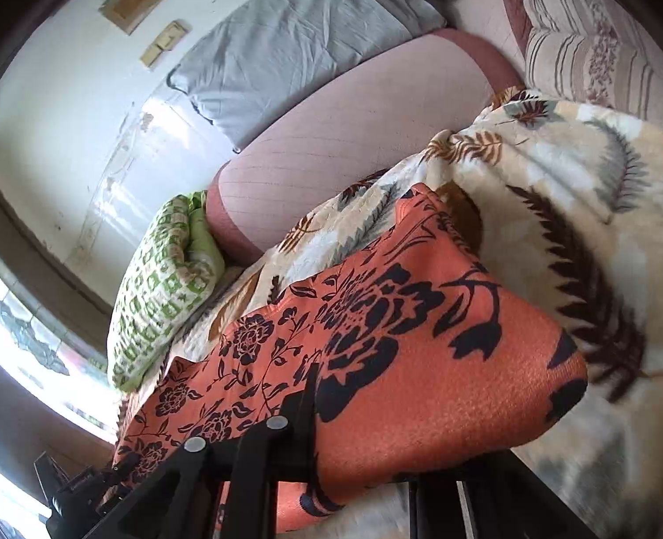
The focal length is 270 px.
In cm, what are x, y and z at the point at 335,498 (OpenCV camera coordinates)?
(0.1, 6.8, 6.0)

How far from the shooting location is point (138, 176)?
0.744 metres

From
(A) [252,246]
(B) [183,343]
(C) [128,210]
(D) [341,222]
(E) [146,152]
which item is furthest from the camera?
(C) [128,210]

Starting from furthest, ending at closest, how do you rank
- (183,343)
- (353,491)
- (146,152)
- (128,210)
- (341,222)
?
1. (128,210)
2. (146,152)
3. (183,343)
4. (341,222)
5. (353,491)

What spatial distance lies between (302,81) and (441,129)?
1.066 feet

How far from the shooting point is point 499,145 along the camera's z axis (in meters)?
0.284

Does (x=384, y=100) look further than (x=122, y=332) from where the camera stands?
No

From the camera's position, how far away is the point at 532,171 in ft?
0.715

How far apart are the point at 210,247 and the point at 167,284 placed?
0.133m

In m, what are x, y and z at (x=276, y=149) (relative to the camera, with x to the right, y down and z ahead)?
(-0.113, -0.252, 0.519)

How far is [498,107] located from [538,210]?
0.354m

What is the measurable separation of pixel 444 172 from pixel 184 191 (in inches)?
32.06

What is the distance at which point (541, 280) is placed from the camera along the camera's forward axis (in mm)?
160

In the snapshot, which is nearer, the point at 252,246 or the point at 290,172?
the point at 290,172

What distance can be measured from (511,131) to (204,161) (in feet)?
2.651

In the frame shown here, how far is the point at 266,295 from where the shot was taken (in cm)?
42.0

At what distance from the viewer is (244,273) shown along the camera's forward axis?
56.5 cm

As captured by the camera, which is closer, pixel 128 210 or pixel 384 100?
pixel 384 100

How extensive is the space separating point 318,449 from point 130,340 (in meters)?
0.669

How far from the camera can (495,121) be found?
350mm

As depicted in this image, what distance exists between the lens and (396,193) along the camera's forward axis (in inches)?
14.66

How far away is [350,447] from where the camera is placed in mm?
62

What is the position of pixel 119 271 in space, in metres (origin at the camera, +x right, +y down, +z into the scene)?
(-0.956, -0.020, 0.948)
